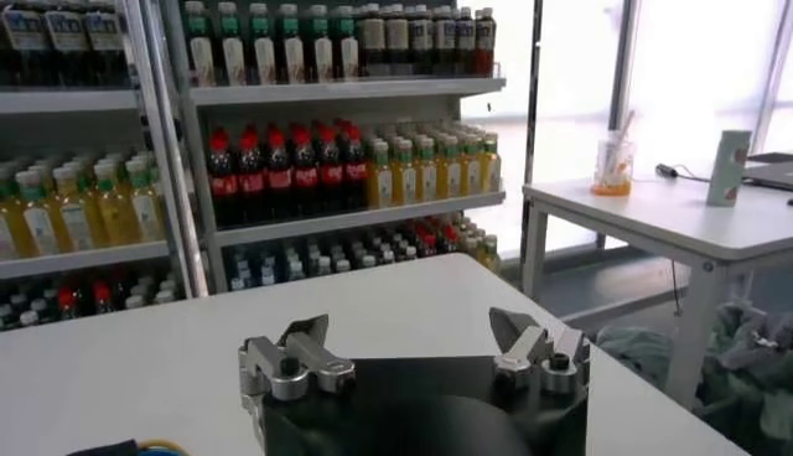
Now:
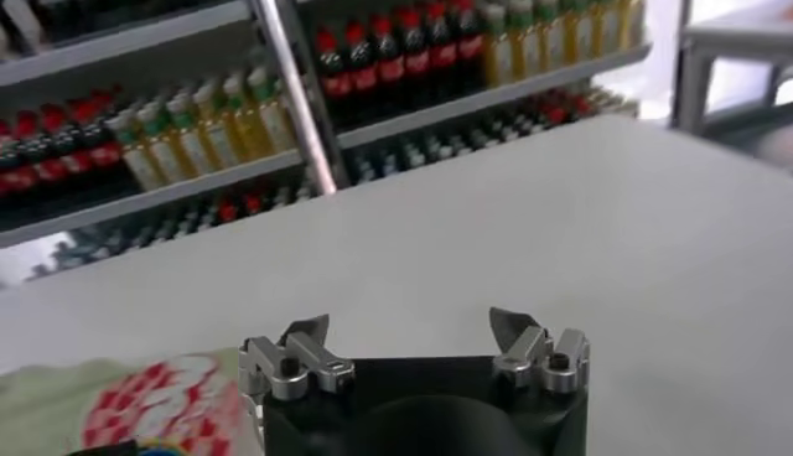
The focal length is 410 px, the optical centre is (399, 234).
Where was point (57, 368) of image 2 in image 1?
out of view
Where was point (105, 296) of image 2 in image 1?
out of view
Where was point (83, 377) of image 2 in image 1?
out of view
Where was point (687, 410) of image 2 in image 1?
out of view
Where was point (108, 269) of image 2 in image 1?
out of view
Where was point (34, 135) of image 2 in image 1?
out of view
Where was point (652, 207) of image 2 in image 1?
hidden
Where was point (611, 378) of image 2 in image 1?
out of view
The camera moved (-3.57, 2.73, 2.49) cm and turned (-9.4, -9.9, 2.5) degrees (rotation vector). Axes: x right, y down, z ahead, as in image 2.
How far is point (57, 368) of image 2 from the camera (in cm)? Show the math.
Match in image 1: out of view, so can't triangulate
Estimated depth ~ 39.0 cm
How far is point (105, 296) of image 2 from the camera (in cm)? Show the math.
Match in image 1: out of view, so can't triangulate
Estimated depth ~ 48.8 cm
